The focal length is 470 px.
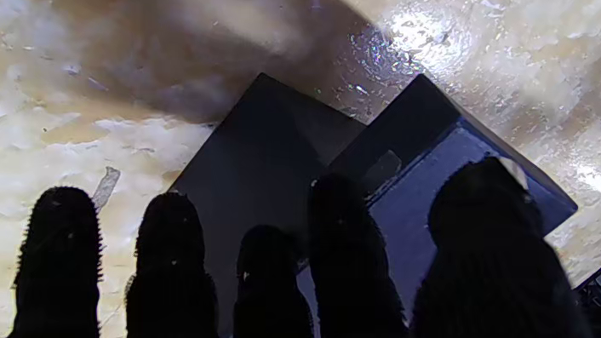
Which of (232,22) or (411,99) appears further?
(232,22)

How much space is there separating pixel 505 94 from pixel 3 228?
0.339 m

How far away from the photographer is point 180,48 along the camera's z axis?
8.41 inches

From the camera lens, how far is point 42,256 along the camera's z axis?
0.301ft

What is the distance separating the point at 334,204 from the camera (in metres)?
0.115

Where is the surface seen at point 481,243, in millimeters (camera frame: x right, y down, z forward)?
(28, 11, 72)

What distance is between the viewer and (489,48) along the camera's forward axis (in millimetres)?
303

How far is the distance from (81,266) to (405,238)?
0.326 ft

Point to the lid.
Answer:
(421,191)

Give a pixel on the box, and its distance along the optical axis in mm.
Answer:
(261, 157), 192 mm

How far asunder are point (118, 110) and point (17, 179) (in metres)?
0.061

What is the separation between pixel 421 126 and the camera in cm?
13.3

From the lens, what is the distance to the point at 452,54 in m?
0.293

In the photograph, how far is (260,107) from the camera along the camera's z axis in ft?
0.788

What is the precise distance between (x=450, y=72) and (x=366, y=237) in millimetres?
224

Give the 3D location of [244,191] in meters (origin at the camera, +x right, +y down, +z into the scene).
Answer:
(-0.023, 0.009, 0.194)

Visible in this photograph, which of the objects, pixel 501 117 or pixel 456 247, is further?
pixel 501 117

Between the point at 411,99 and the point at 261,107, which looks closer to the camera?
the point at 411,99

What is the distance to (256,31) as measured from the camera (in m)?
0.224
